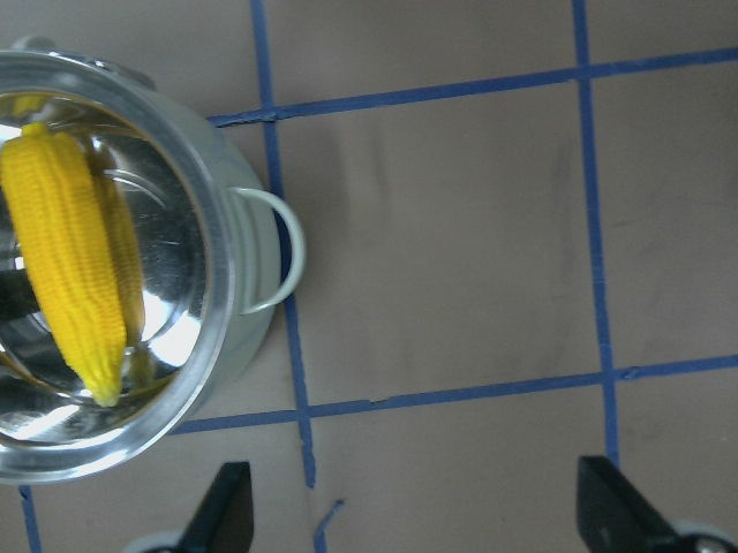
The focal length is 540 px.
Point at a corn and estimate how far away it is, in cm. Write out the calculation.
Location: (73, 225)
Opposite edges: (41, 123), (122, 386)
Apparent size = √((122 - 41)² + (386 - 123)²) = 275 px
True size ≈ 17.6 cm
Depth = focal length × true size / apparent size = 540 × 17.6 / 275 = 34.6 cm
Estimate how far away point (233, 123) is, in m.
0.412
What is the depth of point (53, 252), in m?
0.329
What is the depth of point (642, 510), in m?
0.115
